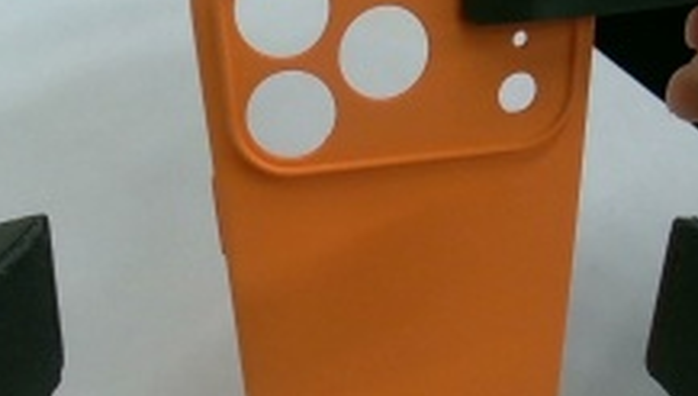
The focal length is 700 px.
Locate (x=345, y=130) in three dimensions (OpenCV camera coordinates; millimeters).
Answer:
(-1, -13, 136)

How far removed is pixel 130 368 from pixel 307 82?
0.171 metres

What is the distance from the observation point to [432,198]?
5.74 inches

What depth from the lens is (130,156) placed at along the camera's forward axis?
0.262 meters

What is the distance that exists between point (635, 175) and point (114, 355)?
11.87 inches

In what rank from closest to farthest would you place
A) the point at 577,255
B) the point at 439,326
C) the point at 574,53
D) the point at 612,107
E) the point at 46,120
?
the point at 574,53
the point at 439,326
the point at 46,120
the point at 577,255
the point at 612,107

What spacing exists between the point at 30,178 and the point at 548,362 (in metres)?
0.179

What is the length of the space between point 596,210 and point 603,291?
2.04 inches

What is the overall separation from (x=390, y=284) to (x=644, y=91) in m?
0.365

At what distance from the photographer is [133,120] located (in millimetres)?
274

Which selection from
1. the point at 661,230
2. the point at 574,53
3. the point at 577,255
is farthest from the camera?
the point at 661,230

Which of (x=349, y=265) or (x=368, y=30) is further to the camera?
(x=368, y=30)

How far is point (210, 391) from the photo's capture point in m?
0.217

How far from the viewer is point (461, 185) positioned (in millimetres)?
145

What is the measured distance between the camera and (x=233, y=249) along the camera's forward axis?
0.143 metres

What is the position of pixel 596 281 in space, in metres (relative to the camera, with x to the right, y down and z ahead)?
(0.112, 0.039, 0.329)

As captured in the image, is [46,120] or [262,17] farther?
[262,17]

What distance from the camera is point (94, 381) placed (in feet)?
0.665

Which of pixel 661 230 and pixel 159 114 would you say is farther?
pixel 661 230

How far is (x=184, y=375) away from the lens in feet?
0.712

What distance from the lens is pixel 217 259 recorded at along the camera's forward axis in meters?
0.250

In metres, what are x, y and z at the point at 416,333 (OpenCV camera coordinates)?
(0.015, 0.031, 0.158)

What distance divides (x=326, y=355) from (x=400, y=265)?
0.027 meters
